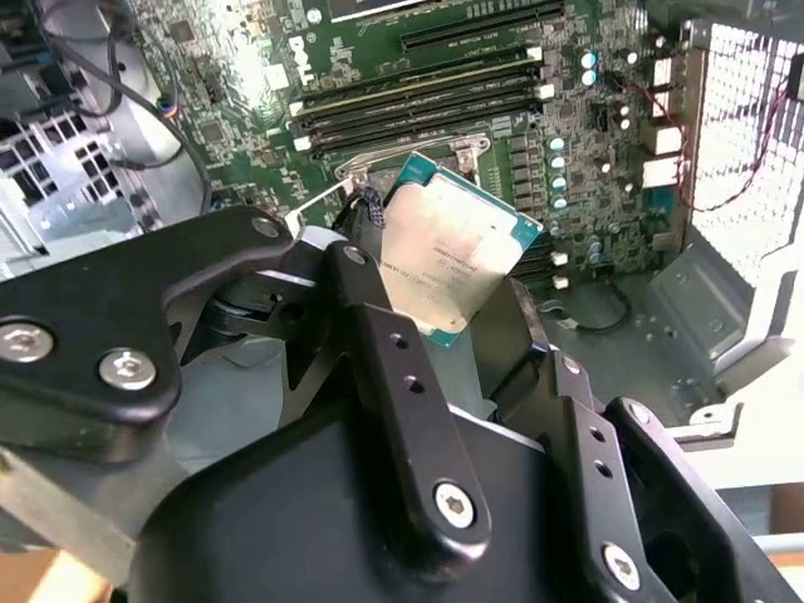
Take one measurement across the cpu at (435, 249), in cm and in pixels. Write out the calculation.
Real span ≈ 4.1 cm
Endpoints: (384, 220), (495, 284)
Span in the image = √((495 - 384)² + (284 - 220)²) = 128 px
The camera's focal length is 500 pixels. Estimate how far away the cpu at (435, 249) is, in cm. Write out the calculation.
Depth = focal length · real span / span in the image = 500 · 4.1 / 128 = 16.0 cm
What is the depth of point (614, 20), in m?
0.28
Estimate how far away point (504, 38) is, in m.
0.28
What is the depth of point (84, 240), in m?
0.28
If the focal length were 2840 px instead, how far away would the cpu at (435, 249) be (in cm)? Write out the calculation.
Depth = focal length · real span / span in the image = 2840 · 4.1 / 128 = 91.0 cm
